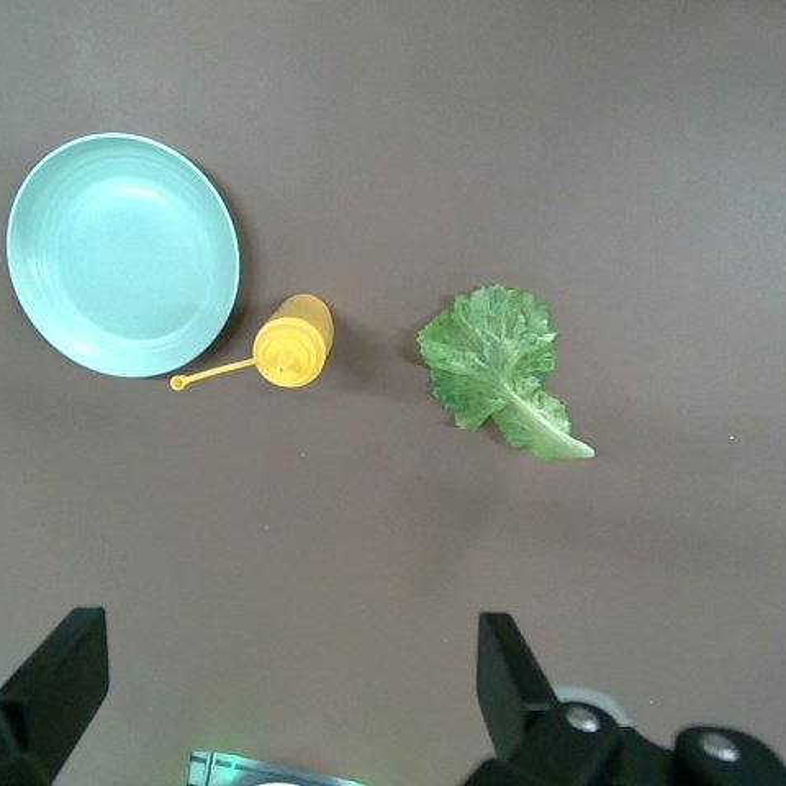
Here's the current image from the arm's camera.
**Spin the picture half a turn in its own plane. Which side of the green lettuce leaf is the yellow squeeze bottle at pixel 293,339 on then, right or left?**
Right

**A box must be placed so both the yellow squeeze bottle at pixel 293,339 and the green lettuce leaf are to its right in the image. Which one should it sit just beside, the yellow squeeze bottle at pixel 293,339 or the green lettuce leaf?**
The yellow squeeze bottle

